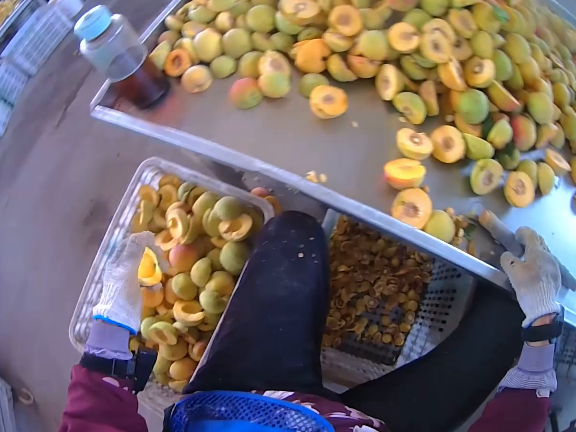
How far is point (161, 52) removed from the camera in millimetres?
522

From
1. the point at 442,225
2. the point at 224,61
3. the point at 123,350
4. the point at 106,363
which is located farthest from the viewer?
the point at 224,61

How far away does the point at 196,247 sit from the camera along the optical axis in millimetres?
605

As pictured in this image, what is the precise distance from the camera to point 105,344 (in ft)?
0.99

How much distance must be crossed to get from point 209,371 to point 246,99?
18.18 inches

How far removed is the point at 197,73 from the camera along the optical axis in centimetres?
51.0

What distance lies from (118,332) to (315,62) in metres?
0.54

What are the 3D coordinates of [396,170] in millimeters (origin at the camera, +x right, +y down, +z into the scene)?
(165, -65, 412)

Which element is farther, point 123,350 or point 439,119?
point 439,119

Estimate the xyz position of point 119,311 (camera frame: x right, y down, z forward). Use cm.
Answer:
(-21.5, 13.0, 32.1)

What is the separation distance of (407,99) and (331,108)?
5.17 inches

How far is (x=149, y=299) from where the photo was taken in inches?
22.68

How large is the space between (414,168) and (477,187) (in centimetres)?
13.1

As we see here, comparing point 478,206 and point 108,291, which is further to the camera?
point 478,206

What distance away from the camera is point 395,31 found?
1.313ft

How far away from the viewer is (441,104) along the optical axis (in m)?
0.47

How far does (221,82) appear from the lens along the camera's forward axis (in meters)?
0.55

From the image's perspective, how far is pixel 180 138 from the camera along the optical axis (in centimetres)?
44.1

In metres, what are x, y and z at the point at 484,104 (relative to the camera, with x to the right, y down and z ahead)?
(0.352, -0.180, 0.395)

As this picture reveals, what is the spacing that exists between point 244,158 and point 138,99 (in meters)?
0.30

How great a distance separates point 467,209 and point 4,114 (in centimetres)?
241.3

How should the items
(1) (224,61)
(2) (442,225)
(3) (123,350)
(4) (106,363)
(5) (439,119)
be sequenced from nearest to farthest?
(4) (106,363)
(3) (123,350)
(2) (442,225)
(5) (439,119)
(1) (224,61)

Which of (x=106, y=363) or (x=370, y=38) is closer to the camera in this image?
(x=106, y=363)
